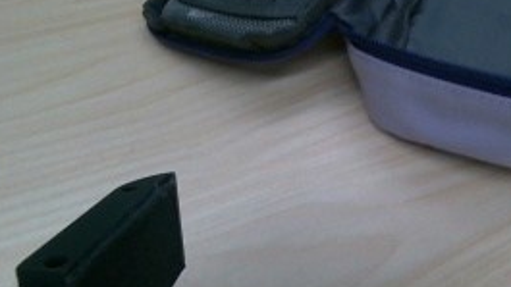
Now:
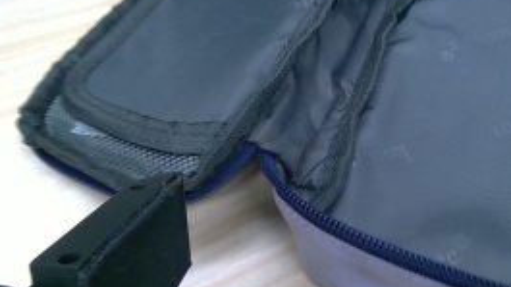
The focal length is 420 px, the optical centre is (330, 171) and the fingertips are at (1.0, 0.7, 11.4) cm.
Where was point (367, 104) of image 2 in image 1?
[416, 9]
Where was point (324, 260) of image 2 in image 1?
[392, 97]
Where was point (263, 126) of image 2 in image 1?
[341, 2]
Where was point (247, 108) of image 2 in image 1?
out of view
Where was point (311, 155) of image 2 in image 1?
[375, 36]
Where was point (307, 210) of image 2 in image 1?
[381, 52]
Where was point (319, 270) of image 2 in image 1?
[386, 109]
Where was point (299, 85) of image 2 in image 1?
out of view
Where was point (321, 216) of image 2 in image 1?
[392, 54]
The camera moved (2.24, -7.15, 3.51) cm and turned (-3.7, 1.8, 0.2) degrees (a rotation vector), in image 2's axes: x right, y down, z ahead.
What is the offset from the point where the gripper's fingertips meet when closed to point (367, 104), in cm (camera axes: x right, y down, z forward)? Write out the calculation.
Same point in image 1: (416, 9)
Lens distortion: small
Without the rotation = (416, 9) rotated by (3.7, -1.8, -0.2) degrees = (404, -22)
Disparity in y = -22 - 104 = -126 px
Pixels from centre = -22 - 171 = -193 px
Depth = (focal length * move down - pixels from centre * move ahead) / disparity = (420 * (-7.15) - (-193) * 3.51) / (-126) = (-3003 - (-677.43)) / (-126) = -2325.57 / (-126) = 18.5 cm
Right of the camera = (x - centre x) * depth / focal length = (367 - 330) * 18.5 / 420 = 1.6 cm
Down from the camera = (y - centre y) * depth / focal length = (104 - 171) * 18.5 / 420 = -3.0 cm
Offset = (right, down, depth) - fingertips = (1.6, -3.0, 18.5) - (1.0, 0.7, 11.4) = (0.6, -3.7, 7.1) cm
Is that point where the fingertips would close? no
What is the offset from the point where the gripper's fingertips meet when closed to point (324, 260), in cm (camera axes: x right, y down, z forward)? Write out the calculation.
Same point in image 1: (392, 97)
Lens distortion: small
Without the rotation = (392, 97) rotated by (3.7, -1.8, -0.2) degrees = (379, 69)
Disparity in y = 69 - 260 = -191 px
Pixels from centre = 69 - 171 = -102 px
Depth = (focal length * move down - pixels from centre * move ahead) / disparity = (420 * (-7.15) - (-102) * 3.51) / (-191) = (-3003 - (-358.02)) / (-191) = -2644.98 / (-191) = 13.8 cm
Right of the camera = (x - centre x) * depth / focal length = (324 - 330) * 13.8 / 420 = -0.2 cm
Down from the camera = (y - centre y) * depth / focal length = (260 - 171) * 13.8 / 420 = 2.9 cm
Offset = (right, down, depth) - fingertips = (-0.2, 2.9, 13.8) - (1.0, 0.7, 11.4) = (-1.2, 2.2, 2.4) cm
Is that point where the fingertips would close? no
